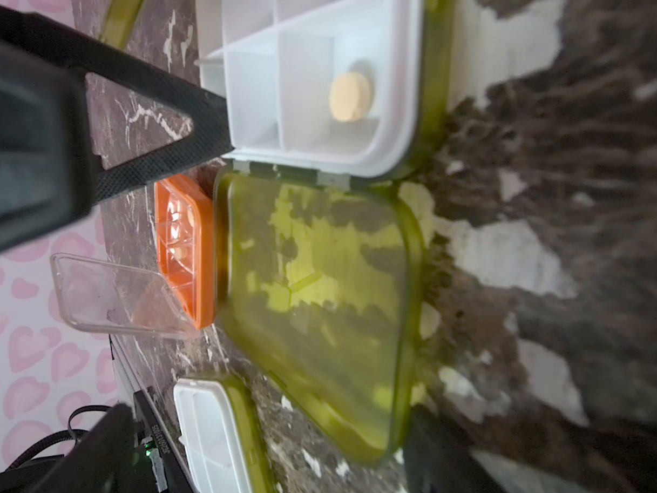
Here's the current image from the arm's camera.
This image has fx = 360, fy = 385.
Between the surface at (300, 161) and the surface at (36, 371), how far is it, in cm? The distance is about 66 centimetres.
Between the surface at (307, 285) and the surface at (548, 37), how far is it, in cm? The distance is about 9 centimetres.
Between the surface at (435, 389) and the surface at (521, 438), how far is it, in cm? The distance is about 2 centimetres.
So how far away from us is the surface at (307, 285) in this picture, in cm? Estimated at 13 centimetres.
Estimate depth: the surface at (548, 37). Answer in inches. I'd estimate 3 inches.
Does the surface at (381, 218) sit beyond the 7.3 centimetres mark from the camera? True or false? true
